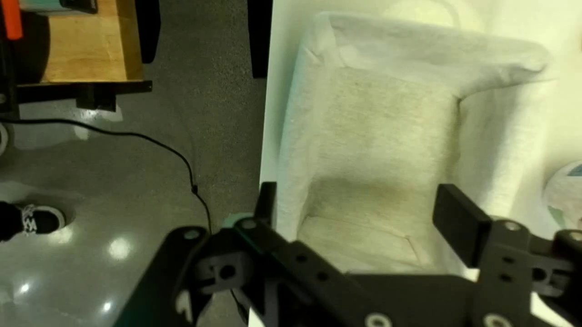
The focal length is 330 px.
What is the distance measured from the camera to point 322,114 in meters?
0.267

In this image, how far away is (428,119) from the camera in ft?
0.867

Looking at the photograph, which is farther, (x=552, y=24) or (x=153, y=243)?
(x=153, y=243)

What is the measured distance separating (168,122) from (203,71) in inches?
9.44

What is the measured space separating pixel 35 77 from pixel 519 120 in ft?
1.326

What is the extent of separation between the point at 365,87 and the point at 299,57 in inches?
3.36

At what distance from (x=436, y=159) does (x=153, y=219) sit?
1312mm

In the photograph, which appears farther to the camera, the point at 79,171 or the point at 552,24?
the point at 79,171

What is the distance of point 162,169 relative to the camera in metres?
1.304

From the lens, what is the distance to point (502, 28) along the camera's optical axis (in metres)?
0.255

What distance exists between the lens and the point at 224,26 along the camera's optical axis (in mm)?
1136

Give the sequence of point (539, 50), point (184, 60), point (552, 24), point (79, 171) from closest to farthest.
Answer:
1. point (539, 50)
2. point (552, 24)
3. point (184, 60)
4. point (79, 171)

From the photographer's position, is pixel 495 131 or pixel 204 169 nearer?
pixel 495 131

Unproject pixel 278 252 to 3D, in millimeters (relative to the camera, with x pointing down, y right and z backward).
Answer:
(25, -4, -95)

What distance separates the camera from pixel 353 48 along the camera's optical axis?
0.704 feet

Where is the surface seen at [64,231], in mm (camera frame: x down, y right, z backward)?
(288, -983, -1436)

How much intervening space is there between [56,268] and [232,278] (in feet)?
5.832

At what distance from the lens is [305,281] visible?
0.084m

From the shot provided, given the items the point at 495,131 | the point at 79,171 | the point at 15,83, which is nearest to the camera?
the point at 495,131

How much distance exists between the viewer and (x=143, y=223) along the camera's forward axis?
4.514 feet

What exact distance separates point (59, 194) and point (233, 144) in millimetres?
797

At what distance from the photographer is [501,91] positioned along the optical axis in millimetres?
204

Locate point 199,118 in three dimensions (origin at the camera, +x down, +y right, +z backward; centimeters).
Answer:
(-17.2, -34.8, -123.5)
